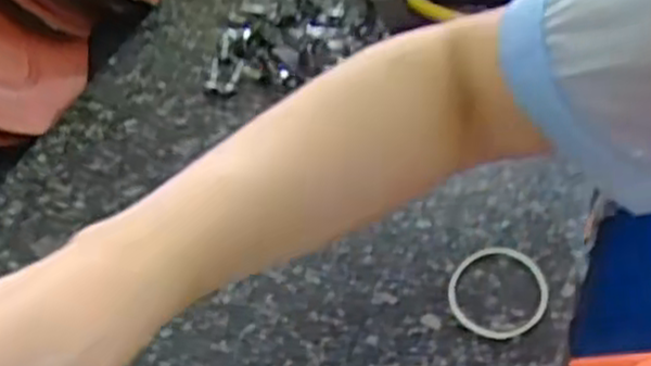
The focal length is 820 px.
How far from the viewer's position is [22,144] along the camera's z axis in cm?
53.9

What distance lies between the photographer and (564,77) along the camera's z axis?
1.058 ft

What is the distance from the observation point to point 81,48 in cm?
60.6

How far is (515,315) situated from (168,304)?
0.223 m

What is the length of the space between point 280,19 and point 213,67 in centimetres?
8.3

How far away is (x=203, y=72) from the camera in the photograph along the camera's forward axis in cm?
58.5

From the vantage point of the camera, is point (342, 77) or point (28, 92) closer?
point (342, 77)

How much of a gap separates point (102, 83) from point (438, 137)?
11.82 inches

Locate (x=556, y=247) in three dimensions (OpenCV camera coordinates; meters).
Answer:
(0.134, 0.037, 0.476)

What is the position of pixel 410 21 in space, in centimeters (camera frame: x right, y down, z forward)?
(6.5, -12.4, 62.4)

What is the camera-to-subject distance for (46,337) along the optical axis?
0.828ft

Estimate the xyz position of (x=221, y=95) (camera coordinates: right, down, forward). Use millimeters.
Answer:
(-72, -61, 568)

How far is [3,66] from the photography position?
556mm

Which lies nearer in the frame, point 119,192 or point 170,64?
point 119,192

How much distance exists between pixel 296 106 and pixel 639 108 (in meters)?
0.142

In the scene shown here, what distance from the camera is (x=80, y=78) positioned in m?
0.599

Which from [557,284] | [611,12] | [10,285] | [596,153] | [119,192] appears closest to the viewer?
[10,285]

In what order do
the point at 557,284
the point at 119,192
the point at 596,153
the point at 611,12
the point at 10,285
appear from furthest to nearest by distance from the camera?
the point at 119,192
the point at 557,284
the point at 596,153
the point at 611,12
the point at 10,285

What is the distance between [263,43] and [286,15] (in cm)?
6.2

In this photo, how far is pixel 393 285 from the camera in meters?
0.454

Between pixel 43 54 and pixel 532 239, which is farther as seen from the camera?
pixel 43 54

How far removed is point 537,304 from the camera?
17.60 inches

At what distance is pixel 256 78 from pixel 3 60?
170mm
